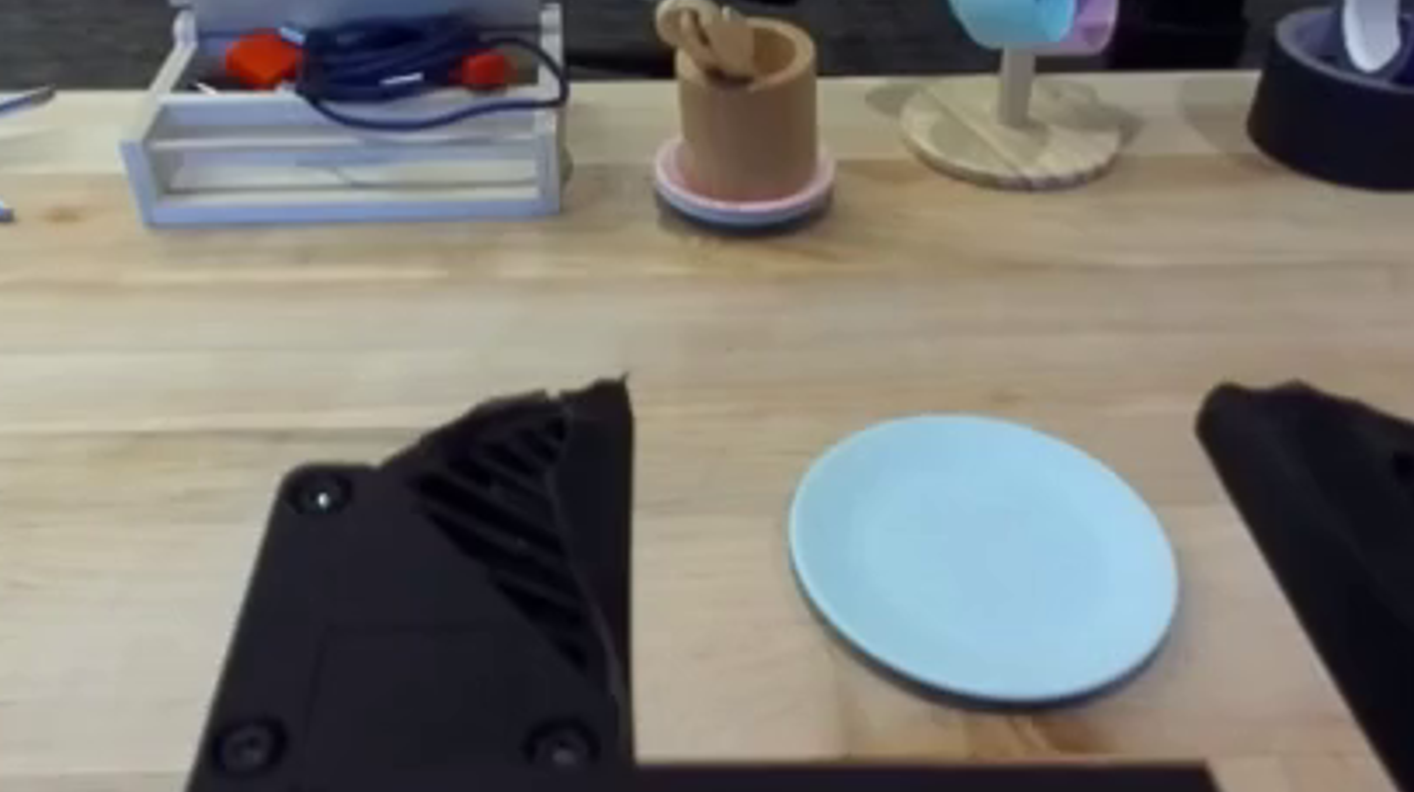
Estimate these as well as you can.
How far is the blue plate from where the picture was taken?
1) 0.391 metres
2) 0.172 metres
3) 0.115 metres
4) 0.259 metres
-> 1)
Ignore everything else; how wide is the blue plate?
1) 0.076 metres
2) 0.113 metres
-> 2)
